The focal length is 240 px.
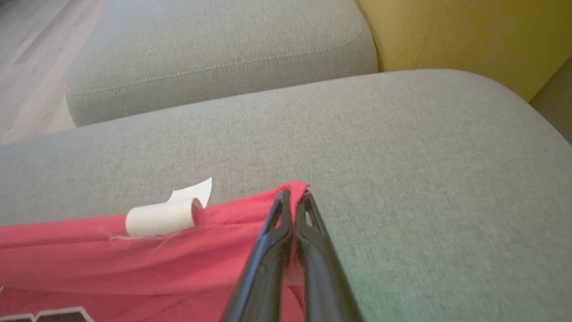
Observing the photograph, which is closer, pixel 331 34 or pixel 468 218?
pixel 468 218

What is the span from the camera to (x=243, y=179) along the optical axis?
19.9cm

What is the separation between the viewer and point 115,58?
15.56 inches

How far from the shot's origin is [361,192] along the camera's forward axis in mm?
182

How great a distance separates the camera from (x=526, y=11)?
0.968 ft

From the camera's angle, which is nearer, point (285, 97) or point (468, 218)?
point (468, 218)

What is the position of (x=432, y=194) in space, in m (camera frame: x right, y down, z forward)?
(0.112, 0.025, 0.176)

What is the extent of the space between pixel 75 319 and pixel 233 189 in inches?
5.19

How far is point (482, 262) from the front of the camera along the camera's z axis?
0.476 feet

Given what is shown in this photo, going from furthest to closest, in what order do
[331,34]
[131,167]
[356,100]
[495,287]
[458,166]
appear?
[331,34], [356,100], [131,167], [458,166], [495,287]

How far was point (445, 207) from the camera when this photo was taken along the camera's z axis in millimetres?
169

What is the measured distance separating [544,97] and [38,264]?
0.73m

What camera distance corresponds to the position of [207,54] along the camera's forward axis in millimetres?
380

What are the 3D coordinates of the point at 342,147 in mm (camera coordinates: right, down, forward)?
(50, -12, 211)

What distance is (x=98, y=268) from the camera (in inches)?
5.21

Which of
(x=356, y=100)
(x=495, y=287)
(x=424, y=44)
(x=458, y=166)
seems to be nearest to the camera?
(x=495, y=287)

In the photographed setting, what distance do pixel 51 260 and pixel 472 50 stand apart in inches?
19.87

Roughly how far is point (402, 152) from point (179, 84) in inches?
13.43

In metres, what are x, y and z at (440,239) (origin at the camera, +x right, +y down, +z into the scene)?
(0.106, 0.054, 0.155)

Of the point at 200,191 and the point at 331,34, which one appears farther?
the point at 331,34

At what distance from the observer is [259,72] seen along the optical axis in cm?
37.9

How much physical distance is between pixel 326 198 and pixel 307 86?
0.17 m

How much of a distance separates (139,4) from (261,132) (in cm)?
45.2
